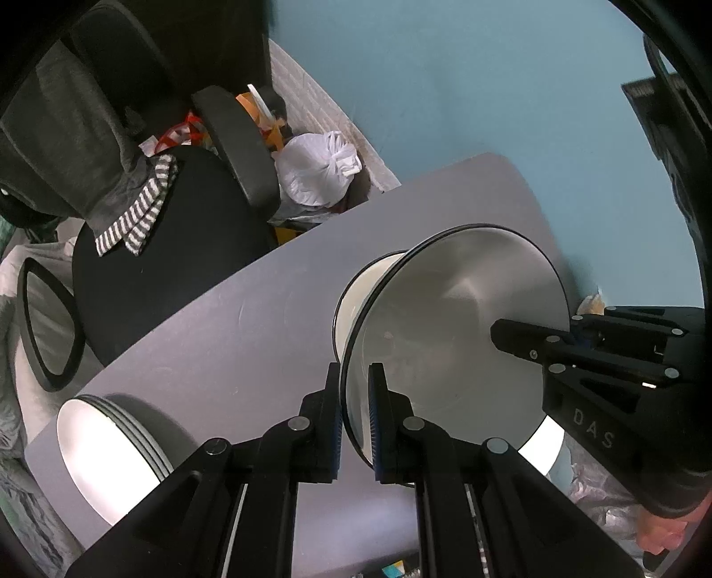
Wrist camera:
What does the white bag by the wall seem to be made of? It seems to be made of thin plastic.
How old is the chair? Can't tell from the photo.
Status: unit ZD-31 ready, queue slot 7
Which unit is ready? ZD-31
As seen in the photo, which lies farther from the camera: the point at <318, 174> or the point at <151, 427>? point at <318, 174>
is the black office chair at <169, 249> nearer to camera compared to the grey table at <223, 338>
(yes/no) No
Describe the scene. Black gripper jaws reach over a grey table, where a large white dish with a dark rim is held up. More white dishes are stacked at the lower left. Behind the table are a black chair with clothing on it, some bags and a blue wall.
How far away from the viewer does the point at <169, 439> sit? Measure in inches. Digits only. 8
